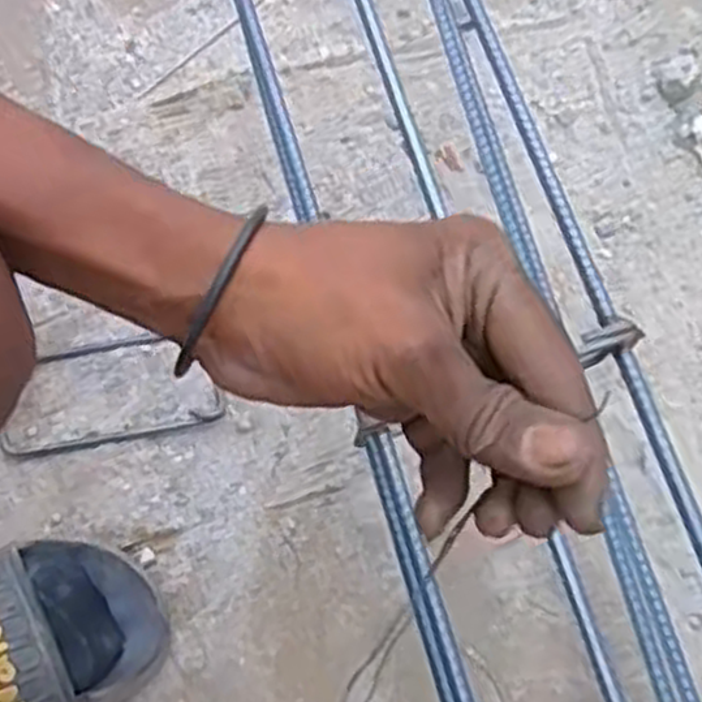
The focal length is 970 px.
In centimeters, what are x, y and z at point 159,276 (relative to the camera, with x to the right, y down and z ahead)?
(-5.7, -2.2, 28.0)

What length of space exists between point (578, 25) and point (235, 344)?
0.60m

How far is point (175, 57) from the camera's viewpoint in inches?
28.84

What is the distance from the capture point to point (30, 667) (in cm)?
52.1

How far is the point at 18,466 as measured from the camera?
61.7cm

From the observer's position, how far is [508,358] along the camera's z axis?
0.934ft

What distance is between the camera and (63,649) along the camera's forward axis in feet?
1.78

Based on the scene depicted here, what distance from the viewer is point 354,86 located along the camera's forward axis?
744 mm

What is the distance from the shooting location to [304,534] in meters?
0.62

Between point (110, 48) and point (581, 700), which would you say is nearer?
point (581, 700)

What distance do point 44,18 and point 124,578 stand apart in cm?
43.4

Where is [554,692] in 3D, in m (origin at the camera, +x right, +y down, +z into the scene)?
(0.117, 0.200, 0.606)

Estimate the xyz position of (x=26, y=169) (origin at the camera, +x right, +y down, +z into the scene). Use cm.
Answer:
(-9.5, -5.3, 27.3)

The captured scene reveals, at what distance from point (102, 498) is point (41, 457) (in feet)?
0.16

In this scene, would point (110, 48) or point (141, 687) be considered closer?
point (141, 687)

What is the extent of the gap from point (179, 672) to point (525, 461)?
1.279 feet

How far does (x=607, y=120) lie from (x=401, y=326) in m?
0.55

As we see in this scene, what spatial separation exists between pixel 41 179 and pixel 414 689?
0.42 meters

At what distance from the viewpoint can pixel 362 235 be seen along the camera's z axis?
27.8cm

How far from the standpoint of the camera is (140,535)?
24.06 inches
